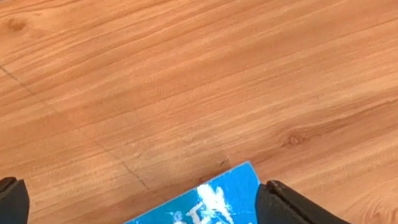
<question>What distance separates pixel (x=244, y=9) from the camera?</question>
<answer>about 28.4 centimeters</answer>
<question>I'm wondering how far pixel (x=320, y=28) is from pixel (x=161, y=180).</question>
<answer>about 12.3 centimeters</answer>
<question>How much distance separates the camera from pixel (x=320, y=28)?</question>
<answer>about 28.8 centimeters</answer>
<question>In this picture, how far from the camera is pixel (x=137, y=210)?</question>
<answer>about 24.3 centimeters</answer>
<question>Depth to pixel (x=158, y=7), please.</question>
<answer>about 27.6 centimeters</answer>
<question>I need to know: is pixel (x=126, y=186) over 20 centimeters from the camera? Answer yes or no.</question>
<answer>yes</answer>
